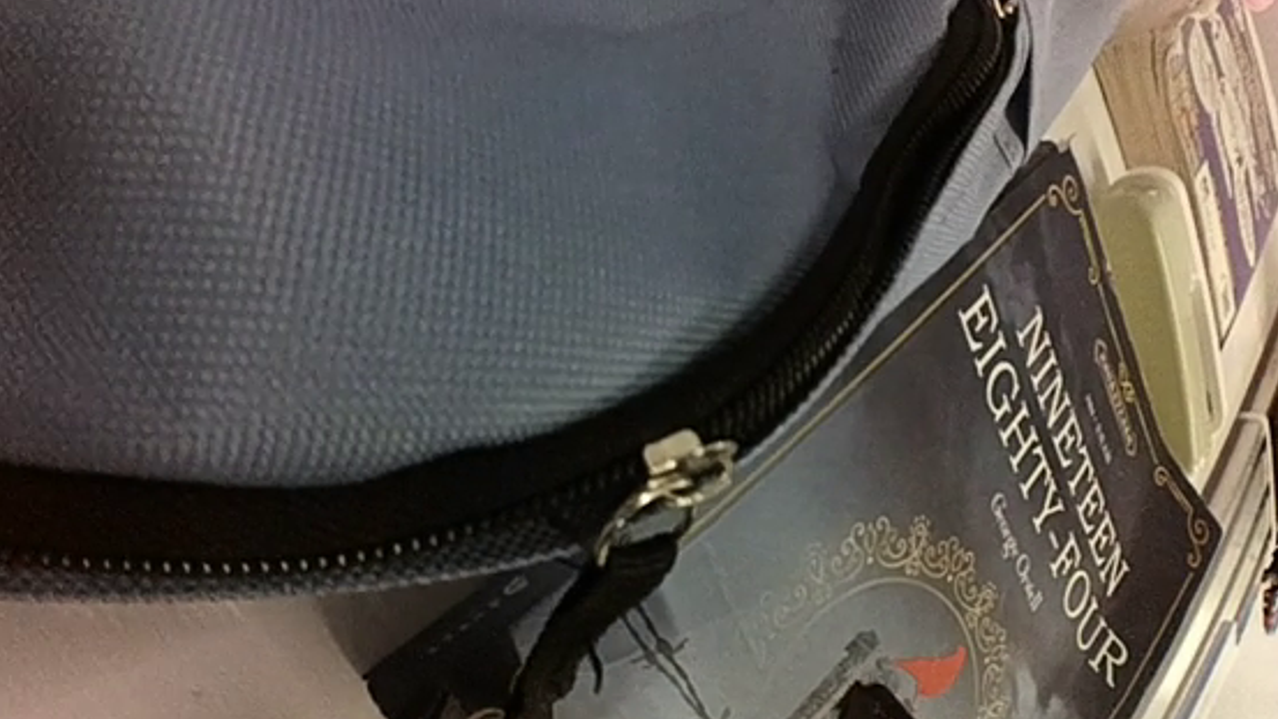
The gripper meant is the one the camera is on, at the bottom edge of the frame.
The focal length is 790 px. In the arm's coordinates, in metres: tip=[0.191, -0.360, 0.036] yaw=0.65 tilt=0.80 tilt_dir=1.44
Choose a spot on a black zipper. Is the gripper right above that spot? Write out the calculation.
Black zipper: pixel (26, 530)
Where the gripper would land: (590, 676)
Offset right in the picture ~ -0.069 m
Offset up in the picture ~ 0.032 m
Picture right, in the arm's axes = (cos(yaw), sin(yaw)) = (cos(0.65), sin(0.65)) = (0.796, 0.605)
Picture up, in the arm's axes = (-sin(yaw), cos(yaw)) = (-0.605, 0.796)
Move = offset right * picture right + offset up * picture up = -0.069 * (0.796, 0.605) + 0.032 * (-0.605, 0.796) = (-0.074, -0.016) m
New position = tip + move = (0.191, -0.360) + (-0.074, -0.016) = (0.117, -0.376) m
Length of the move = sqrt((-0.074)**2 + (-0.016)**2) = 0.076 m
Lined up (within 0.02 m)? 0.076 >= 0.02, so no
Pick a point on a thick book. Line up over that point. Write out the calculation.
Thick book: pixel (976, 535)
Where the gripper would land: (590, 676)
Offset right in the picture ~ 0.094 m
Offset up in the picture ~ 0.010 m
Picture right, in the arm's axes = (cos(yaw), sin(yaw)) = (cos(0.65), sin(0.65)) = (0.796, 0.605)
Picture up, in the arm's axes = (-sin(yaw), cos(yaw)) = (-0.605, 0.796)
Move = offset right * picture right + offset up * picture up = 0.094 * (0.796, 0.605) + 0.010 * (-0.605, 0.796) = (0.069, 0.065) m
New position = tip + move = (0.191, -0.360) + (0.069, 0.065) = (0.260, -0.295) m
Length of the move = sqrt(0.069**2 + 0.065**2) = 0.095 m
Lined up before the move (within 0.02 m)? 0.095 >= 0.02, so no
